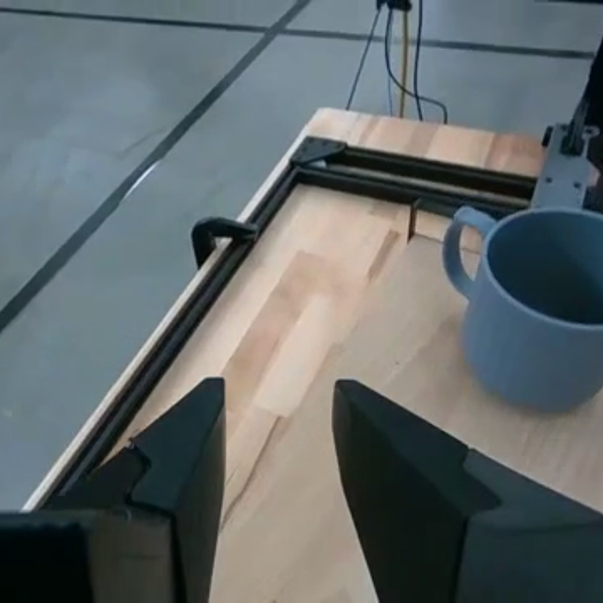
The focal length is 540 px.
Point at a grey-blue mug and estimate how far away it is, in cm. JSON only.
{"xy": [566, 292], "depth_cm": 31.7}
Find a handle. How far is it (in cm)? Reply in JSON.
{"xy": [473, 218], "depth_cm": 32.5}
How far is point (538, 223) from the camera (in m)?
0.303
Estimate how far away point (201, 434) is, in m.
0.078
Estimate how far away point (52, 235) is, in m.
2.139
